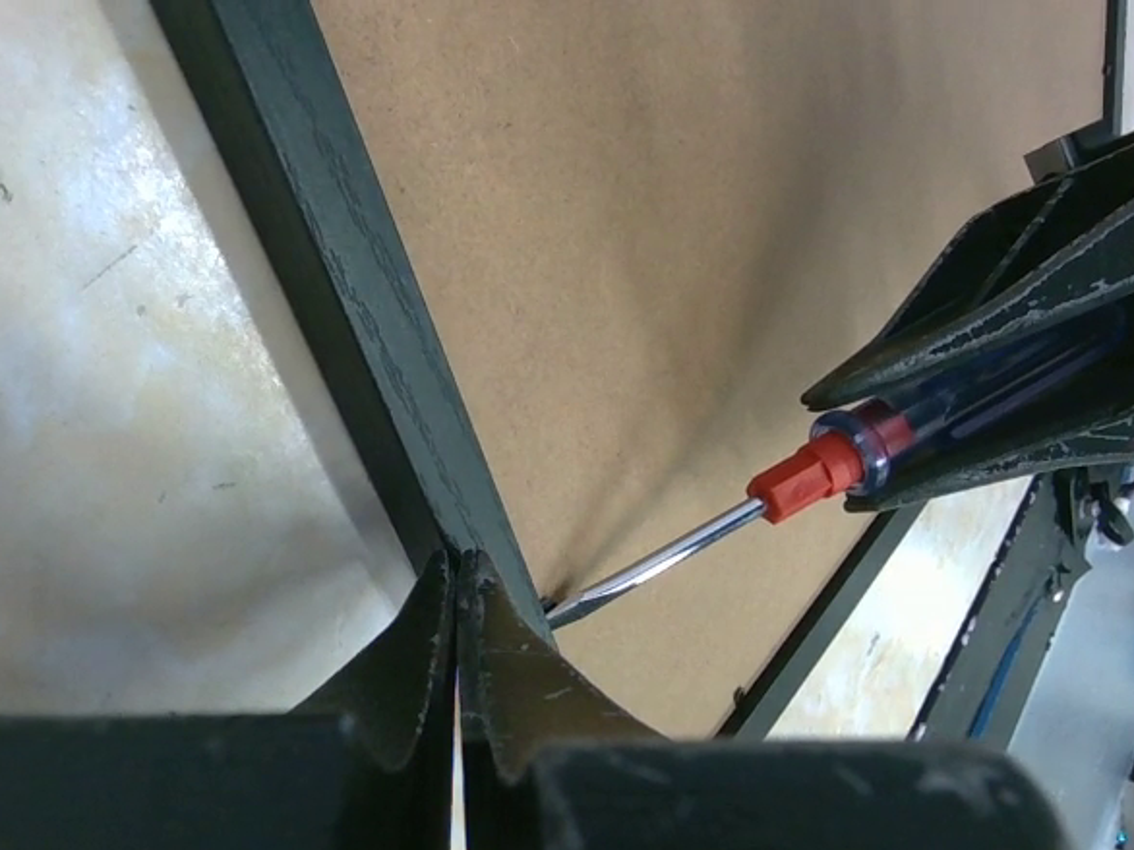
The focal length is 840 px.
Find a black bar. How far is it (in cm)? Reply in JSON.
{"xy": [250, 49], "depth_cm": 11.9}
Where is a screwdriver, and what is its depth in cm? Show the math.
Pixel: (956, 401)
Endpoints: (814, 423), (844, 492)
Size in the image = √((844 − 814)² + (492 − 423)²) = 75 px
True size ≈ 1.7 cm
Depth = focal length × true size / size in the image = 840 × 1.7 / 75 = 19.0 cm
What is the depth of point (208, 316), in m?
0.126
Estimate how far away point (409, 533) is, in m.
0.156
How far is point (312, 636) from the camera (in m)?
0.148
